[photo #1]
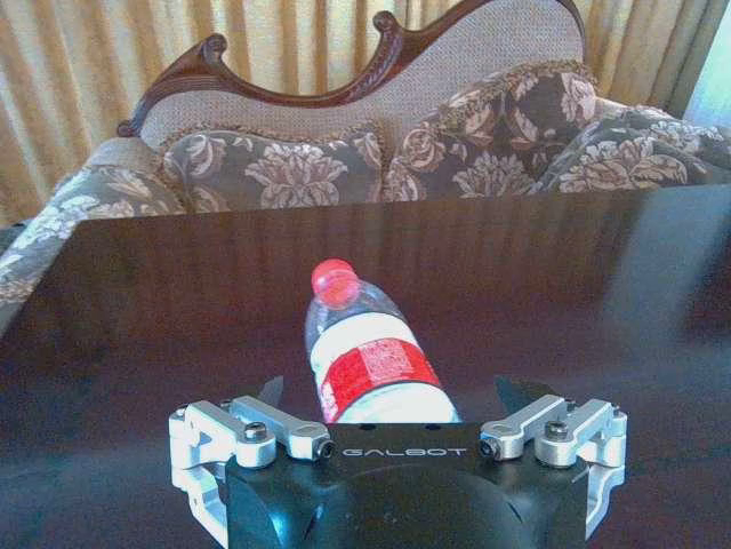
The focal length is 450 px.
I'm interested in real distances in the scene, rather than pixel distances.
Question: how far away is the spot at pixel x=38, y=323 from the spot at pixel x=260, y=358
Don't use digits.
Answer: One hundred seventy-eight millimetres

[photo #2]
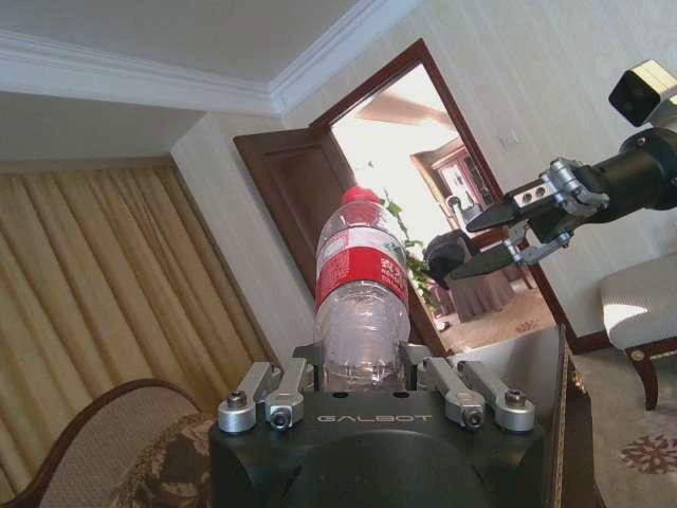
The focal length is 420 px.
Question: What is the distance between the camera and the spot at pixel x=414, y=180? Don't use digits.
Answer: Two thousand seven hundred sixty-eight millimetres

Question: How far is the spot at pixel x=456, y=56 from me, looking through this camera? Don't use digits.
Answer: Two thousand three hundred seventy-eight millimetres

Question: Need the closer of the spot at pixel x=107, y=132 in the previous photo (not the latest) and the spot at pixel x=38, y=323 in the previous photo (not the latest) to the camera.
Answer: The spot at pixel x=38, y=323 in the previous photo (not the latest)

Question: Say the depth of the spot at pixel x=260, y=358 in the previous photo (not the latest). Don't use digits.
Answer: Three hundred twenty millimetres

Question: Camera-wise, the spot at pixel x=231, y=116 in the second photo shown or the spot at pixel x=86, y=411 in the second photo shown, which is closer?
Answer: The spot at pixel x=86, y=411 in the second photo shown

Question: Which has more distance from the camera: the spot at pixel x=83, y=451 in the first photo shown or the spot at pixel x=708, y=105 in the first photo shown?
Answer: The spot at pixel x=708, y=105 in the first photo shown

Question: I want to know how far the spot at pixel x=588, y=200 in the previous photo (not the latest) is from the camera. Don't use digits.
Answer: Five hundred sixty-eight millimetres

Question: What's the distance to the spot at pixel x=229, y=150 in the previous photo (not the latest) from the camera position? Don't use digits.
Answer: One thousand three hundred eleven millimetres

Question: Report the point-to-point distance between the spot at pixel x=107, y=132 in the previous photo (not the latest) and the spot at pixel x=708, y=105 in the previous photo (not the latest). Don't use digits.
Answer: Two thousand six hundred seventy-eight millimetres

